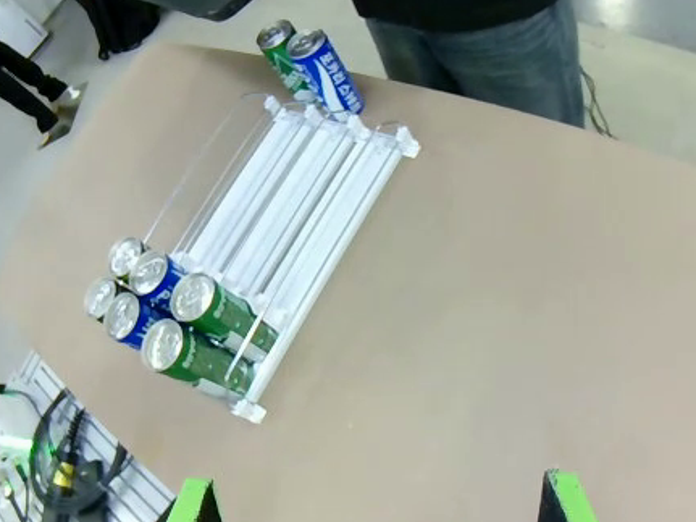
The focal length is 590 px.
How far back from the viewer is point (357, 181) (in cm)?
71.2

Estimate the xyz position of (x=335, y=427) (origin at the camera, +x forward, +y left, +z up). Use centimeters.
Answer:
(59.2, 1.5, -17.2)

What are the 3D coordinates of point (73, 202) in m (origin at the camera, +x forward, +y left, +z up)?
(0.966, 0.488, 0.108)

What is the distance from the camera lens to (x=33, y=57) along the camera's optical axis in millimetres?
3613

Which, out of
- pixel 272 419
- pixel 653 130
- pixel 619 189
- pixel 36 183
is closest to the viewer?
pixel 619 189

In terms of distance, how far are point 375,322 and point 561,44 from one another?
0.49 meters

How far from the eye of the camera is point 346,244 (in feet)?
2.24

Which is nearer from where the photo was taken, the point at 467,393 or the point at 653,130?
the point at 467,393

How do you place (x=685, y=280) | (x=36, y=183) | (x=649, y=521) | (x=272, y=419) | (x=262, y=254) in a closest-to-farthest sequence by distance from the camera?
(x=649, y=521), (x=685, y=280), (x=272, y=419), (x=262, y=254), (x=36, y=183)

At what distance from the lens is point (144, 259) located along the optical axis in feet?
2.01

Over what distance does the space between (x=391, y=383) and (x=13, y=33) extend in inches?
163.56

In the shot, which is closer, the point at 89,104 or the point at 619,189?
the point at 619,189

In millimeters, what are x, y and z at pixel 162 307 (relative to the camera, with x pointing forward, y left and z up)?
(604, 198, -48)

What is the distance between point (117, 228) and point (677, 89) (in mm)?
1619

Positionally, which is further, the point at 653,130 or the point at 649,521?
the point at 653,130

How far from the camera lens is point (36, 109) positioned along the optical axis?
2.71 metres

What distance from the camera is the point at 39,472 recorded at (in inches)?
35.48

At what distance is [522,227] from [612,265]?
106mm

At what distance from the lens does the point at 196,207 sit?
81.7 cm

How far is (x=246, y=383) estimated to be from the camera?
633mm

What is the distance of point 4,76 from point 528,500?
117.70 inches

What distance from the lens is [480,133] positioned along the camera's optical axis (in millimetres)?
677

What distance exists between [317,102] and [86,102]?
2.57 metres
